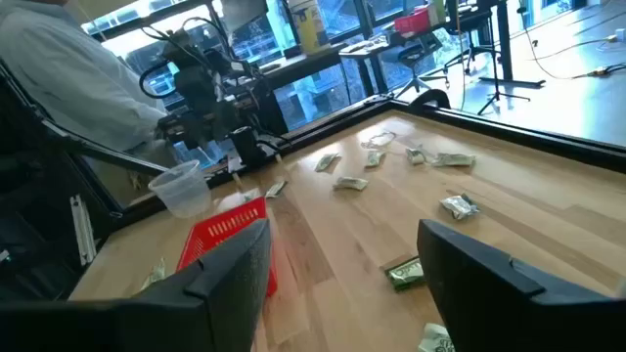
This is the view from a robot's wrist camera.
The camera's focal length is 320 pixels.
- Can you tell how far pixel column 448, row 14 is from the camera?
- approximately 246.3 centimetres
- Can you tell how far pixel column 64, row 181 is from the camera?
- approximately 64.4 centimetres
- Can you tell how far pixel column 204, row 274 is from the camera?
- approximately 6.7 centimetres
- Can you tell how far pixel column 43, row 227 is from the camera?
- approximately 73.7 centimetres
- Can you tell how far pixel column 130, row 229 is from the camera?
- approximately 68.1 centimetres
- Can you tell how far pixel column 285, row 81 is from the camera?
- approximately 124.5 centimetres
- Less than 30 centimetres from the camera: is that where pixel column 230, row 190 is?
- no
